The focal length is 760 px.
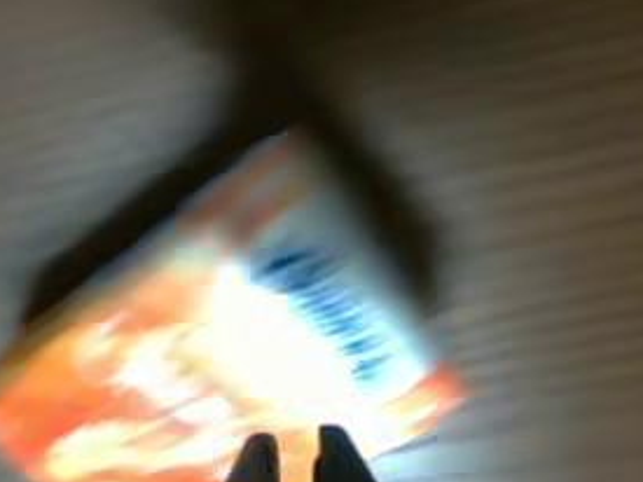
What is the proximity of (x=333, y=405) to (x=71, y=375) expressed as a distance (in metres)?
0.044

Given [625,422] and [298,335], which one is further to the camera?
[625,422]

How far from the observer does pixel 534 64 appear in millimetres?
137

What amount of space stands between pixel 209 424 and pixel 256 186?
0.042 meters

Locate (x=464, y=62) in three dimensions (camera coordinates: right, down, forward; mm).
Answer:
(25, -32, 136)

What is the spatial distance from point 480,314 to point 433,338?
0.011 m

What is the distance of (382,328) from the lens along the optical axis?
0.128 m

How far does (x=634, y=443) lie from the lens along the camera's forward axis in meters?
0.168

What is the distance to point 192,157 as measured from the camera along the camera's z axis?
5.56 inches

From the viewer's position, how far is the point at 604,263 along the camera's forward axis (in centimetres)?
15.2

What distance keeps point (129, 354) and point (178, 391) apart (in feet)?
0.034

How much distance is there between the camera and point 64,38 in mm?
133

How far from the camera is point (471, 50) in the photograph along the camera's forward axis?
136 mm

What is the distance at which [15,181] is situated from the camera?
0.142 metres

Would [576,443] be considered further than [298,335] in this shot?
Yes

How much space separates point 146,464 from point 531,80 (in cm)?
9.7

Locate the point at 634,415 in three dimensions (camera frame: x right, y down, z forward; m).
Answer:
(0.066, 0.037, 0.165)

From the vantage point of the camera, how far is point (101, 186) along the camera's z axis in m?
0.143

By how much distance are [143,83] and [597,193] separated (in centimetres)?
8.7

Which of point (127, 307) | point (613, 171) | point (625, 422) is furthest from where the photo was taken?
point (625, 422)

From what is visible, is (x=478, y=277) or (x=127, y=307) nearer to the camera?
(x=127, y=307)

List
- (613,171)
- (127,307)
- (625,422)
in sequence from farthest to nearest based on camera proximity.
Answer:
(625,422) > (613,171) > (127,307)

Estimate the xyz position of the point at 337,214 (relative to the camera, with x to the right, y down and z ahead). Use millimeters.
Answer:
(3, -5, 127)
